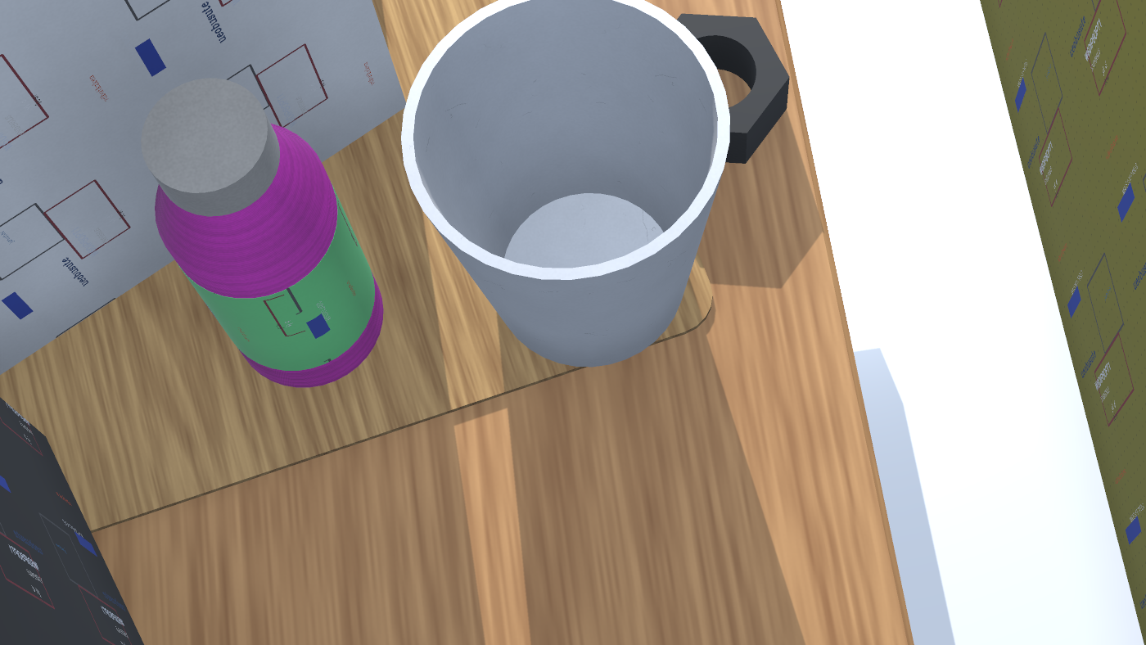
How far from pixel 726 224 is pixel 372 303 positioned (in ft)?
0.353

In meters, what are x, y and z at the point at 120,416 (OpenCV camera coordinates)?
(-0.132, 0.027, 0.518)

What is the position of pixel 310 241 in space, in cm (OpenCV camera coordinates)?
(-6.5, -2.0, 44.4)

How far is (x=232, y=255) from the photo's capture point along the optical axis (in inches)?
17.13

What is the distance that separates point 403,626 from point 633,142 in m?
0.149

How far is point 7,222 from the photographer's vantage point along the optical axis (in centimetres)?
46.7

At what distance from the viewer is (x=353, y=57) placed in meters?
0.507

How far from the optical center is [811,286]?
0.520 m

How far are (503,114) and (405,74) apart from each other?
8.0cm

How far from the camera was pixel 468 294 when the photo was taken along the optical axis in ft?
1.721

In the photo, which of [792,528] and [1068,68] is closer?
[792,528]

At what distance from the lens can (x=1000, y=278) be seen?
1248mm

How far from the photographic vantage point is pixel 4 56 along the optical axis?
414 mm

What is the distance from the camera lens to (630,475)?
50.3 cm

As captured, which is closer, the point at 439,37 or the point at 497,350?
the point at 497,350

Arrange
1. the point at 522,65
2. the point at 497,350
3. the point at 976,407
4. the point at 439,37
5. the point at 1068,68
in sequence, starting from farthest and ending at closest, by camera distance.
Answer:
the point at 976,407
the point at 1068,68
the point at 439,37
the point at 497,350
the point at 522,65

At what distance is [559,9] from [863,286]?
828mm
